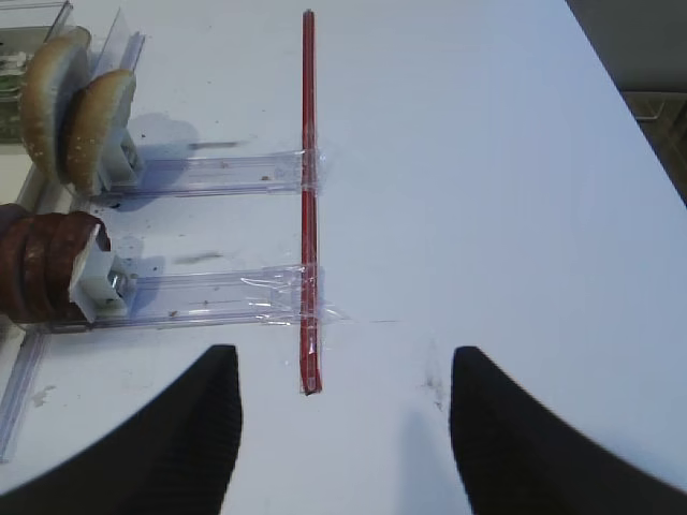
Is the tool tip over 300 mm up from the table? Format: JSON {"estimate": false}
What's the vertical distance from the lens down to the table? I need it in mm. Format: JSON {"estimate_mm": 288}
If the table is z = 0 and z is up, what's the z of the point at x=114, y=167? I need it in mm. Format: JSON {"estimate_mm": 27}
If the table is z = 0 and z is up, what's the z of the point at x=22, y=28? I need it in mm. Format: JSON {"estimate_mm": 30}
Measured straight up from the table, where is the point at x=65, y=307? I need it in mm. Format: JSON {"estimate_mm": 31}
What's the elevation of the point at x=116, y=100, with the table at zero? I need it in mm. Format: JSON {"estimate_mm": 81}
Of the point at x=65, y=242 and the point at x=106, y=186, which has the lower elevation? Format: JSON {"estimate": "point at x=106, y=186"}
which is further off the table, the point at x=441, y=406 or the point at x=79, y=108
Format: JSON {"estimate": "point at x=79, y=108"}
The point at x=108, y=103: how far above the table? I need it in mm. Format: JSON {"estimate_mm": 82}
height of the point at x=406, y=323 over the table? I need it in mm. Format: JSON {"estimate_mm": 0}
